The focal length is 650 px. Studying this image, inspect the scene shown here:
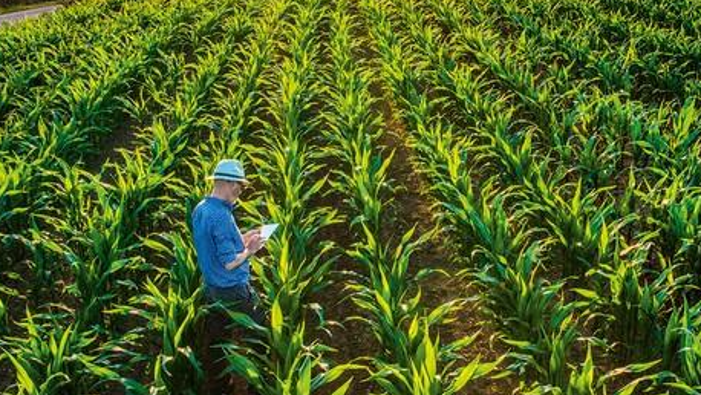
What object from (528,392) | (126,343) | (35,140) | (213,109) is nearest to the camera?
(528,392)

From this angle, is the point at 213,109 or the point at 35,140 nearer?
the point at 35,140

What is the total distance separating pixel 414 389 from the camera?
12.4 feet

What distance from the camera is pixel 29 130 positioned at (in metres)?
10.4

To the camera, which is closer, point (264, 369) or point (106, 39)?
point (264, 369)

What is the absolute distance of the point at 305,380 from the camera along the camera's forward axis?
12.5 ft

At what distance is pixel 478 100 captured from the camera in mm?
9453

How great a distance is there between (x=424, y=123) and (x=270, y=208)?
12.0 feet

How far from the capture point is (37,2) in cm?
4740

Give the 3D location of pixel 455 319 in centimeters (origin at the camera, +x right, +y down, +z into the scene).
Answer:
(94, 108, 568)

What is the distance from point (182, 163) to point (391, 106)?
5.44m

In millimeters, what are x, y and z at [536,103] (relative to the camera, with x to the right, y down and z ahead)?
(2815, -1421, 9594)

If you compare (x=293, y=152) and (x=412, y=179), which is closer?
(x=293, y=152)

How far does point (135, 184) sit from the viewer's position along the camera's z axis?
23.6 ft

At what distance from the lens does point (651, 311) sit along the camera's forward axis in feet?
14.7

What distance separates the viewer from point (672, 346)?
173 inches

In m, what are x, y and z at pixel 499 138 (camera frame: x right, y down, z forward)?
(1.74, -0.68, 7.41)

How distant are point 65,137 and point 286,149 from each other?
11.1ft

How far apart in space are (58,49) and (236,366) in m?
14.0

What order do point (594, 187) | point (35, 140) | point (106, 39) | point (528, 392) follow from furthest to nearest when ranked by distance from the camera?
point (106, 39)
point (35, 140)
point (594, 187)
point (528, 392)

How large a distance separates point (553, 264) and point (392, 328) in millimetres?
2906

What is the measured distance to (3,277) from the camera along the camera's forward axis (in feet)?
23.6

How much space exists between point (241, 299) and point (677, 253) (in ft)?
11.6
